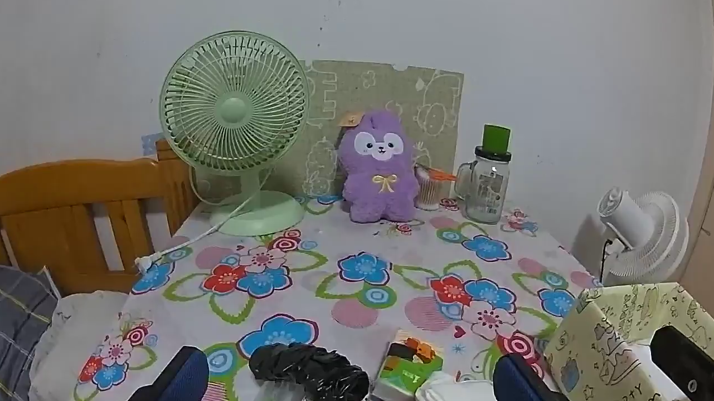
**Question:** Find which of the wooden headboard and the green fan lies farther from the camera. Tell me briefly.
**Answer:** The wooden headboard sits farther back.

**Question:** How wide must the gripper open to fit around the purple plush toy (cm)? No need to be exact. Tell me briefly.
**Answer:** 12 cm wide.

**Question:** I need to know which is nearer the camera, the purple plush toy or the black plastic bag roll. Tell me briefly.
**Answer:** The black plastic bag roll, it seems.

